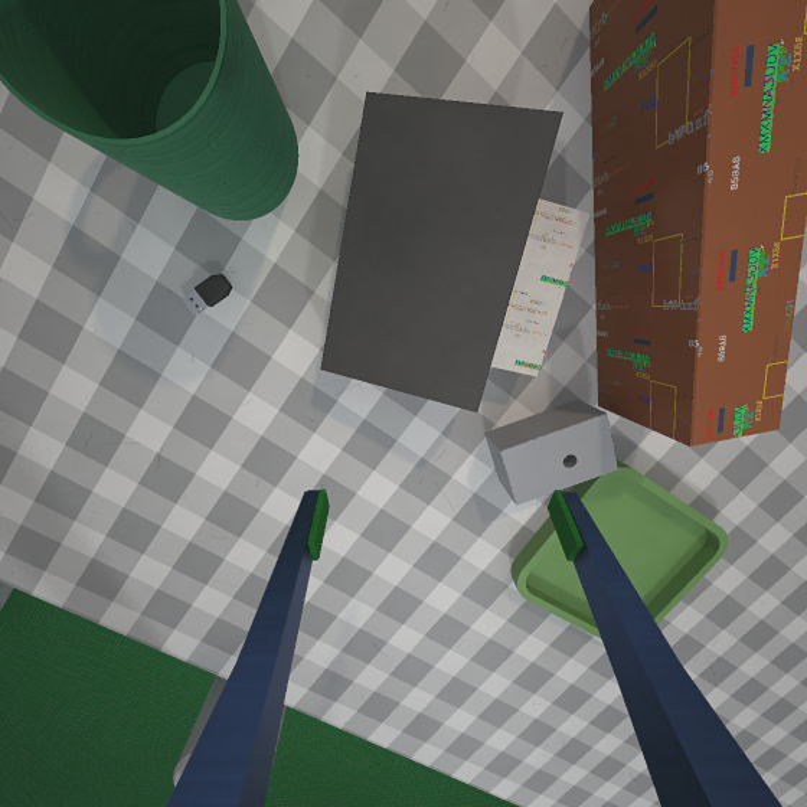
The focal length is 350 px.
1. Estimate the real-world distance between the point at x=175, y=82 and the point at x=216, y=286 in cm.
11
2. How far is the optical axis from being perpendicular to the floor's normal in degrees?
74
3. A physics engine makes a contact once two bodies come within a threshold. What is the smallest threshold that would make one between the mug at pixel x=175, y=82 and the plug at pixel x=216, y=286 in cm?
3
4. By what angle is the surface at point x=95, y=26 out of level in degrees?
90
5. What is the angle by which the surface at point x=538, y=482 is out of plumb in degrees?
90
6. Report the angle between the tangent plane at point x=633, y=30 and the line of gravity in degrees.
0
